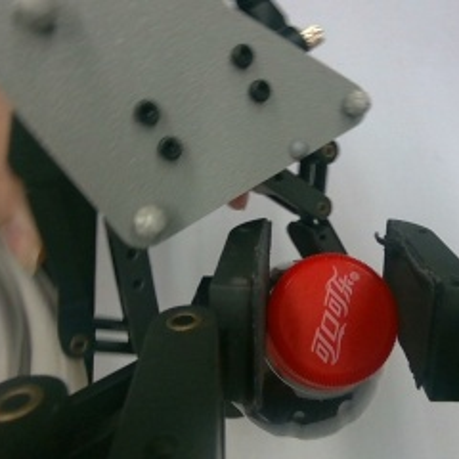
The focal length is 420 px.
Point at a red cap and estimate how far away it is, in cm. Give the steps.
Location: (329, 320)
Edges: (331, 253), (331, 394)
Size in pixels = 394 - 253 = 141 px
Physical size: about 3.6 cm
Distance = focal length * physical size / size in pixels = 420 * 3.6 / 141 = 10.7 cm
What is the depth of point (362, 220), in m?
0.314
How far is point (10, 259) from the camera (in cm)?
32.5
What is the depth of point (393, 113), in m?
0.348
